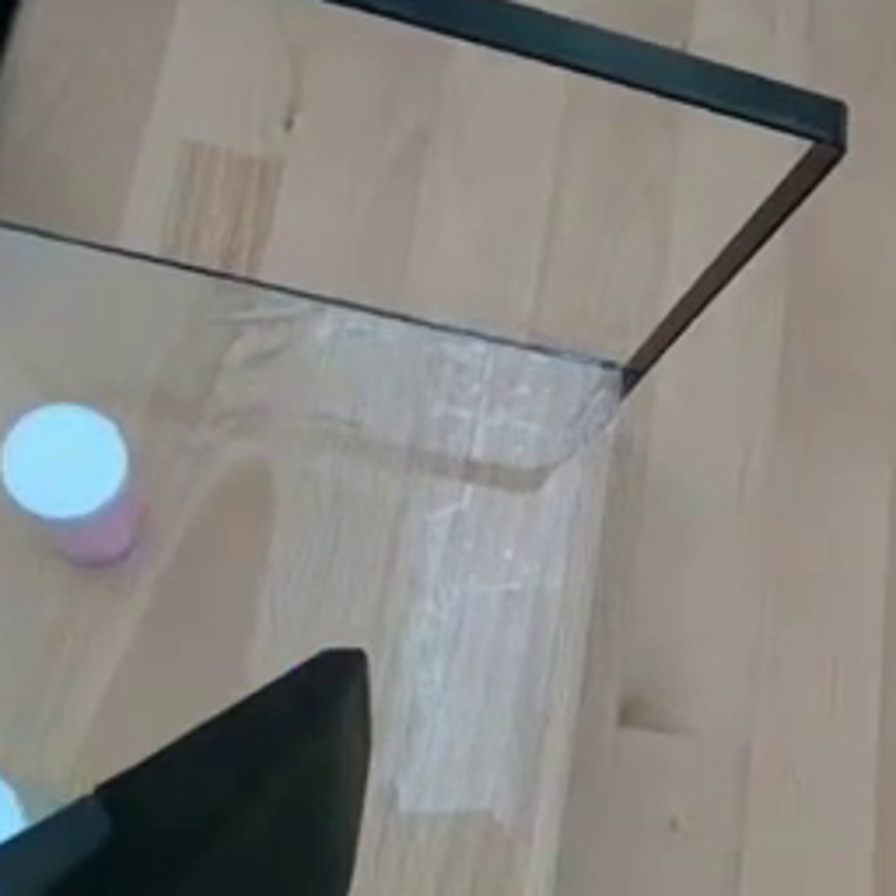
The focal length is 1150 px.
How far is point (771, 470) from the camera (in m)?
0.411
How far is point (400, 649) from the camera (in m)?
0.318
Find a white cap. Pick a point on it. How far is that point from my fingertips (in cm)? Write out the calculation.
Where the fingertips would meet: pixel (652, 715), depth: about 10.9 cm
White cap: pixel (64, 456), depth: about 24.7 cm
Forward = object depth - fingertip depth = 24.7 - 10.9 = 13.8 cm
Right of the fingertips: about -11.4 cm
Down from the fingertips: about -3.2 cm
Straight-line distance = sqrt(forward^2 + right^2 + down^2) = sqrt(13.8^2 + (-11.4)^2 + (-3.2)^2) = 18.2 cm
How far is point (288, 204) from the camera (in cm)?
39.1
